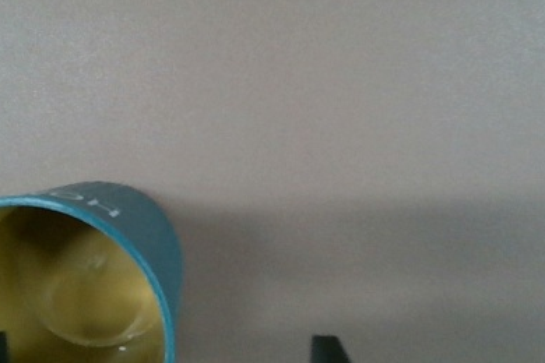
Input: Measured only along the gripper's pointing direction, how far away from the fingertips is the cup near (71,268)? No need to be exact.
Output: Approx. 8cm.
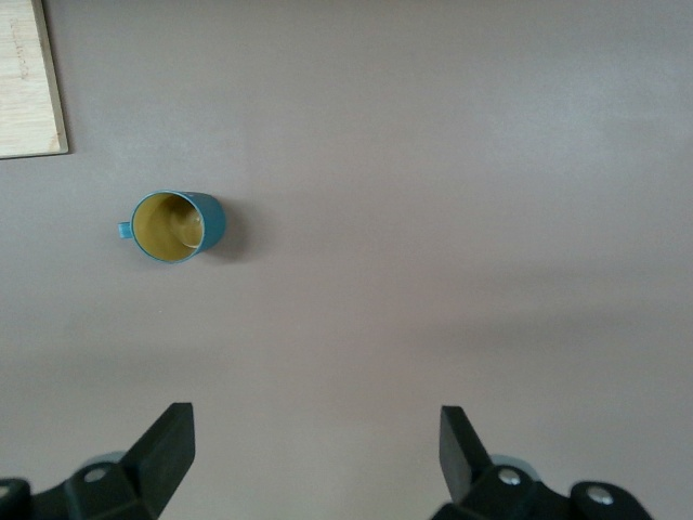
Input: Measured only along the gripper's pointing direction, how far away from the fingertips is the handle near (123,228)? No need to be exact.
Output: Approx. 32cm.
